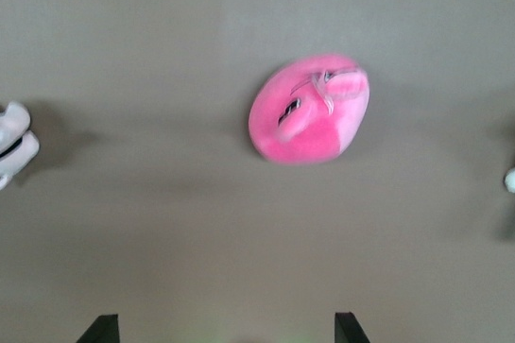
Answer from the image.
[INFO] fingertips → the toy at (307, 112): 322mm
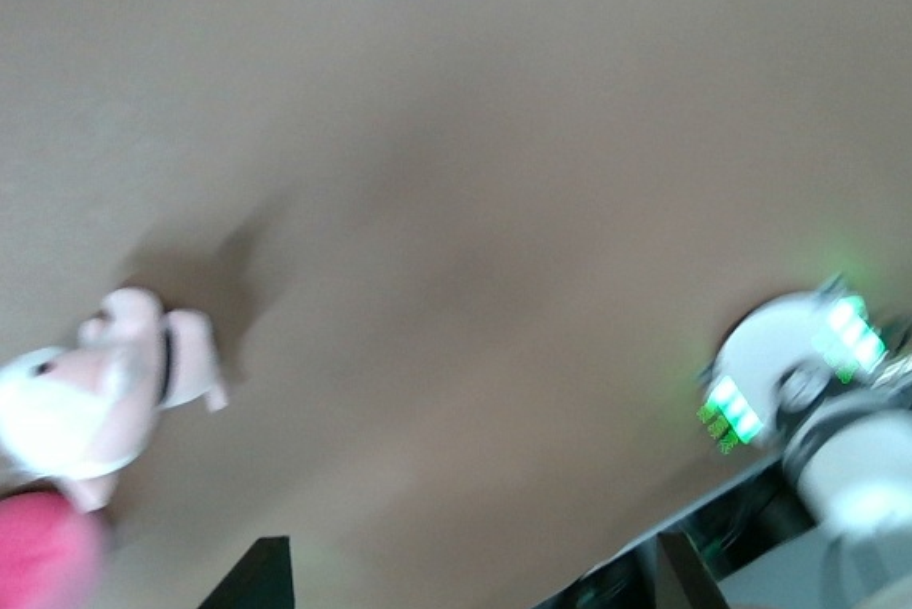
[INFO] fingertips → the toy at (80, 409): 436mm
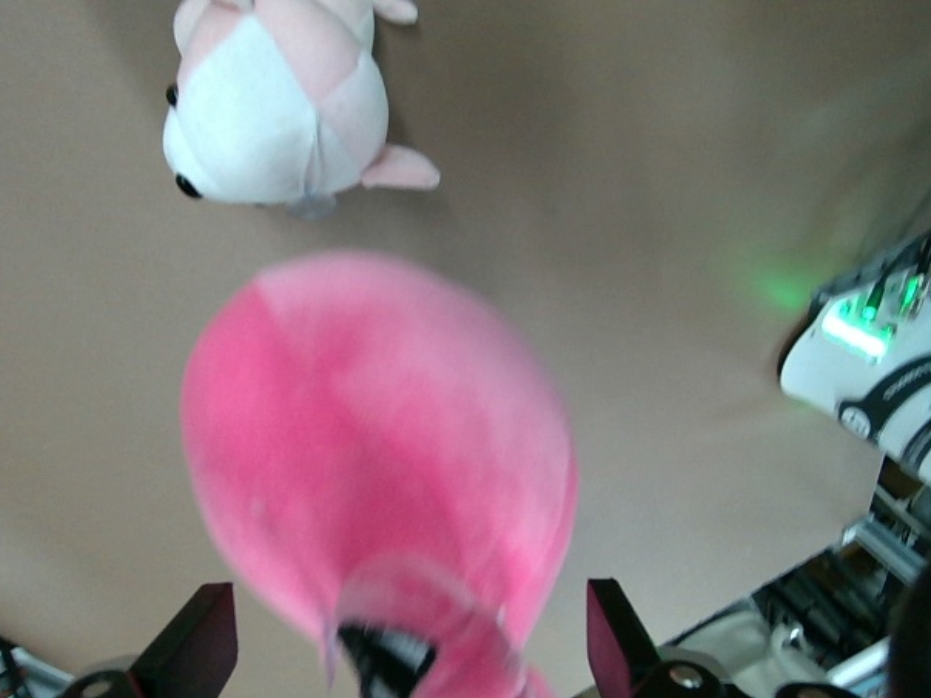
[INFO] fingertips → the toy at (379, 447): 93mm
